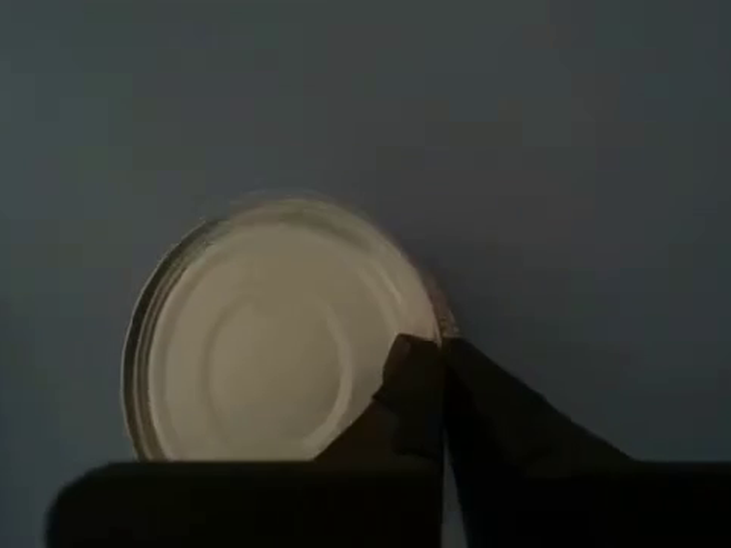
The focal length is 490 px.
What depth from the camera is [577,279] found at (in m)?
0.125

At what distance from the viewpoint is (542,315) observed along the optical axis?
0.127m

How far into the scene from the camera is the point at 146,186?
17.8 cm

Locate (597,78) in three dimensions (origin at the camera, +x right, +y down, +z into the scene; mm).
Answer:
(63, -54, 130)

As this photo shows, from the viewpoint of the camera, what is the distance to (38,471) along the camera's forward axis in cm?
17.9

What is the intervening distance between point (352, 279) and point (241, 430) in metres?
0.044

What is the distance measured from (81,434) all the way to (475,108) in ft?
0.551

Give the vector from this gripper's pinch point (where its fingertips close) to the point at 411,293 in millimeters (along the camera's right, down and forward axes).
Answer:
(-8, -16, 1)

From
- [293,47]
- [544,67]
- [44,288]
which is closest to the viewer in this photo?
[544,67]

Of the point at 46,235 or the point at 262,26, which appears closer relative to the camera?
the point at 262,26

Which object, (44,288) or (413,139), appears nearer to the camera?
(413,139)

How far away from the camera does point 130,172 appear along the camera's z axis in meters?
0.181

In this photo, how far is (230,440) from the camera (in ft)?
0.384

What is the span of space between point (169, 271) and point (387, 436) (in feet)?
0.279

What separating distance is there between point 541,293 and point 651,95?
0.197ft

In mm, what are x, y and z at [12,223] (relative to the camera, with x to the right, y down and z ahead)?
(-134, -19, 198)

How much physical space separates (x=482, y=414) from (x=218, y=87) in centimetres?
14.9

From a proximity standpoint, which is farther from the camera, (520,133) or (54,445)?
(54,445)

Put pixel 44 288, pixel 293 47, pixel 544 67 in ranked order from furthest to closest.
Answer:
pixel 44 288, pixel 293 47, pixel 544 67

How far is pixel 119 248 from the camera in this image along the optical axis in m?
0.179

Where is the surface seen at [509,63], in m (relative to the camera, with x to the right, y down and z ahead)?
(0.042, -0.061, 0.139)

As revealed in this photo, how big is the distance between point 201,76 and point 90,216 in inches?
2.54

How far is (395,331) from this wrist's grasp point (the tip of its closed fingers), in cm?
1.4

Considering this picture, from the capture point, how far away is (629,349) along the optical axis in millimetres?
119

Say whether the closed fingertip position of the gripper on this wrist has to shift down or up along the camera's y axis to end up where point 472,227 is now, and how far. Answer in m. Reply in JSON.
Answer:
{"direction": "up", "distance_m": 0.033}

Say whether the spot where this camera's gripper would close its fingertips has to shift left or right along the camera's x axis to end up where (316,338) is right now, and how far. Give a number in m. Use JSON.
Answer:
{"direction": "left", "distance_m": 0.030}

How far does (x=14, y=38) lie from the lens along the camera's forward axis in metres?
0.211
